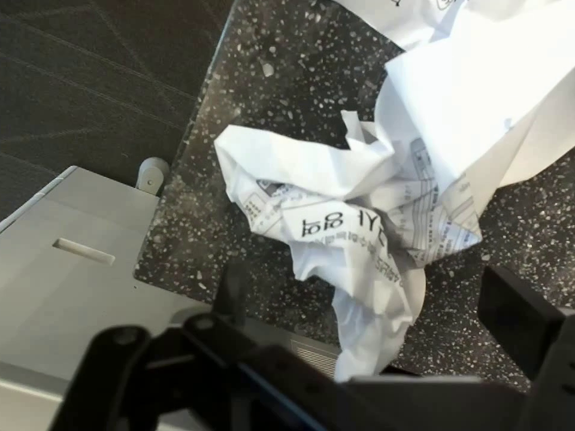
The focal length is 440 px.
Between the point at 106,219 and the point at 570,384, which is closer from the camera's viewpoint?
the point at 570,384

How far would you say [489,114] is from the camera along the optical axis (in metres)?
0.136

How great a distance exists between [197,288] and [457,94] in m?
0.163

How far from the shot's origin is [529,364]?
0.131 m

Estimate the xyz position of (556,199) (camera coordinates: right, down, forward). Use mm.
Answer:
(138, -8, 228)

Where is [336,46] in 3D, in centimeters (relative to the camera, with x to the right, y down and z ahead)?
(2.1, -7.3, 19.0)

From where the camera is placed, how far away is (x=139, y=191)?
1.083 meters

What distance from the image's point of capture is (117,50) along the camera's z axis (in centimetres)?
100.2

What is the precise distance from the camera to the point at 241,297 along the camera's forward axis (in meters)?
0.136

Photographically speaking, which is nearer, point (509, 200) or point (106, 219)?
point (509, 200)

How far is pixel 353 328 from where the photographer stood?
6.57 inches

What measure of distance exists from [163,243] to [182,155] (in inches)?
1.92

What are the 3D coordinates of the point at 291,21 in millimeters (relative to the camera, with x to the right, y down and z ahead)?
(2, -82, 185)

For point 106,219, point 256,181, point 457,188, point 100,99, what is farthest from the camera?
point 100,99

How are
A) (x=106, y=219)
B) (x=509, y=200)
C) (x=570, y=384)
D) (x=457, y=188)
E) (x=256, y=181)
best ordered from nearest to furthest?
(x=570, y=384)
(x=457, y=188)
(x=256, y=181)
(x=509, y=200)
(x=106, y=219)

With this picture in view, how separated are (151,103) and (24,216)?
411 mm

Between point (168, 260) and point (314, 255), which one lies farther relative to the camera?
point (168, 260)

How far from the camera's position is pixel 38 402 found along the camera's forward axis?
7.16 inches

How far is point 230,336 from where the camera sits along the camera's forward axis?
0.357ft

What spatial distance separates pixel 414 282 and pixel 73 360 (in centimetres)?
49.4

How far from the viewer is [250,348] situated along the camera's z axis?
0.321ft

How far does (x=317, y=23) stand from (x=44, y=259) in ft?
2.167

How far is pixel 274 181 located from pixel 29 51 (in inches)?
41.82
